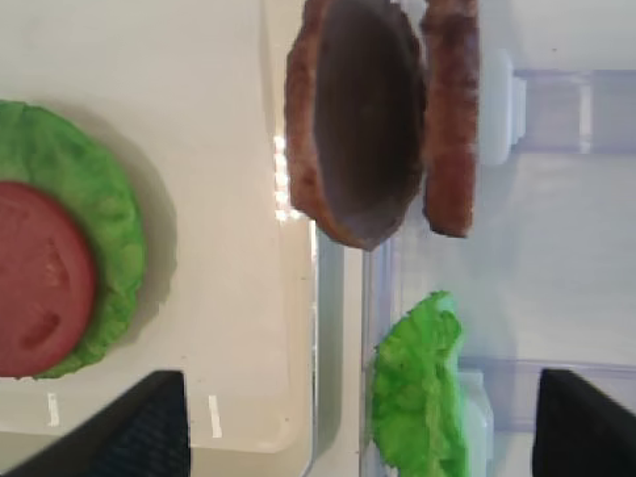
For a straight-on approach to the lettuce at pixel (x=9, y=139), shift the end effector 14.6 centimeters left and 2.3 centimeters up.
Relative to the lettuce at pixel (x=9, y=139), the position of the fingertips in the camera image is lower.
